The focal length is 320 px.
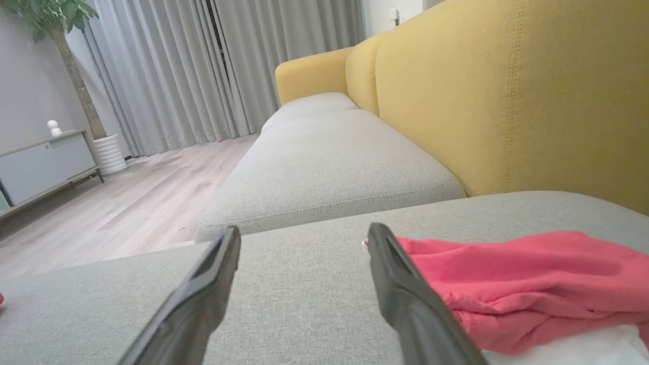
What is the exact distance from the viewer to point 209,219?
63.1 centimetres

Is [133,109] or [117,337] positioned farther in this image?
[133,109]

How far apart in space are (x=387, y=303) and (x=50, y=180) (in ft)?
9.555

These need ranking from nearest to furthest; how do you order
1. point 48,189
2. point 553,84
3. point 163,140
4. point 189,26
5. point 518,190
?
point 553,84, point 518,190, point 48,189, point 189,26, point 163,140

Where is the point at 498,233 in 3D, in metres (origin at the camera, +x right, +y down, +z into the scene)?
(0.187, 0.056, 0.350)

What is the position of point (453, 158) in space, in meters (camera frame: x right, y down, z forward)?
(0.274, -0.050, 0.705)

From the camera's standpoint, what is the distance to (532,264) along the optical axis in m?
0.231

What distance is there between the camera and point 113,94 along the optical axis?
3480 millimetres

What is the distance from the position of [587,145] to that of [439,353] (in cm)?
62.2

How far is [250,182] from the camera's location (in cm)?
72.4

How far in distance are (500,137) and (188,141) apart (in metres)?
3.721

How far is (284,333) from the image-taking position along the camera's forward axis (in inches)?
9.64

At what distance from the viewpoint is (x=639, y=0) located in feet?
1.542

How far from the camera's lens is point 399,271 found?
8.5cm

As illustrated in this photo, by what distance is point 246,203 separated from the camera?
2.106 ft

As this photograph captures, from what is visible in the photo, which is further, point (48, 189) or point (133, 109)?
point (133, 109)

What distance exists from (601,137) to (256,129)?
3.473m

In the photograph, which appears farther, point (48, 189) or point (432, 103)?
point (48, 189)

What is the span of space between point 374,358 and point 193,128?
3841mm

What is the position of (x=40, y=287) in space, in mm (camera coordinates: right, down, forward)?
(-404, 147, 398)

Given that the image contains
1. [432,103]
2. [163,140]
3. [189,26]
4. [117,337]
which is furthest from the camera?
[163,140]

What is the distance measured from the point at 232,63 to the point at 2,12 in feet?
6.432

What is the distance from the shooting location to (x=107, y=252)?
1341mm
